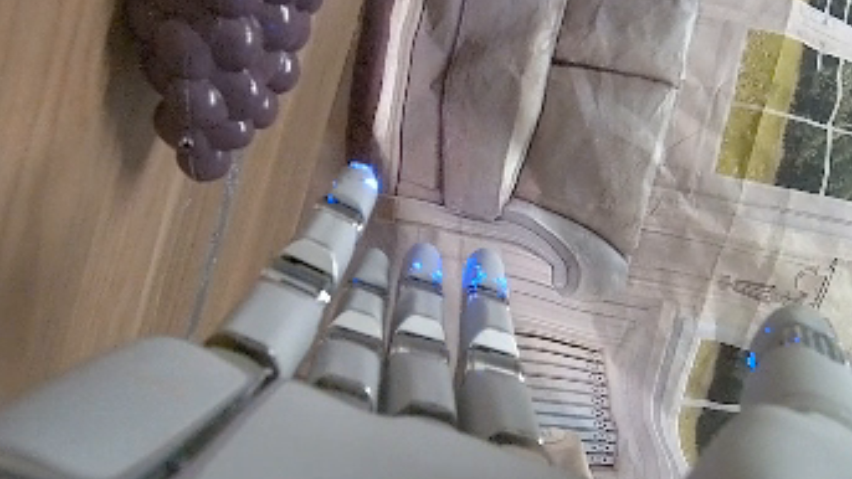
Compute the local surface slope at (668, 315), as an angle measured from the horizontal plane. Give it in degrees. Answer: About 78 deg.
